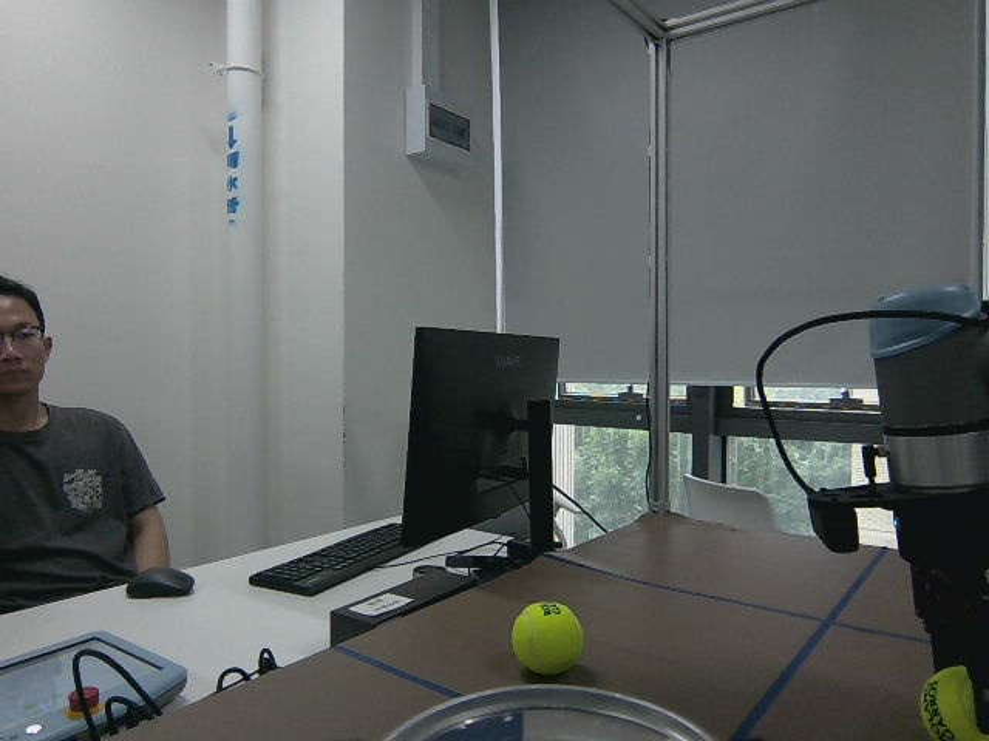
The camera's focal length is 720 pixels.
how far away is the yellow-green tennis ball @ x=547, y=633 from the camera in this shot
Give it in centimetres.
That's 67.0 centimetres.

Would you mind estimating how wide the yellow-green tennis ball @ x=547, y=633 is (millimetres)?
Close to 66 millimetres.

